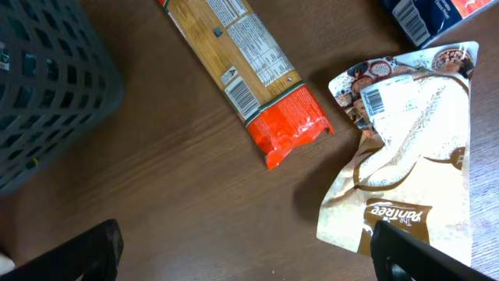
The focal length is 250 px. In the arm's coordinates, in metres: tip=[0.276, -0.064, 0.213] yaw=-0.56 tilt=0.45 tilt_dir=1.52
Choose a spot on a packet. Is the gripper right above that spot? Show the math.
Packet: pixel (239, 53)
Going straight down, the gripper lands at: (289, 161)
Offset right in the image ≈ -0.054 m
Offset up in the image ≈ 0.124 m
Image right, in the arm's axes = (cos(yaw), sin(yaw)) = (cos(-0.56), sin(-0.56)) = (0.847, -0.531)
Image up, in the arm's axes = (-sin(yaw), cos(yaw)) = (0.531, 0.847)
Move = offset right × image right + offset up × image up = -0.054 × (0.847, -0.531) + 0.124 × (0.531, 0.847) = (0.020, 0.134) m
New position = tip + move = (0.276, -0.064) + (0.020, 0.134) = (0.296, 0.070) m
Distance to move = √(0.020² + 0.134²) = 0.135 m
Lined up (within 0.02 m)? 0.135 ≥ 0.02, so no
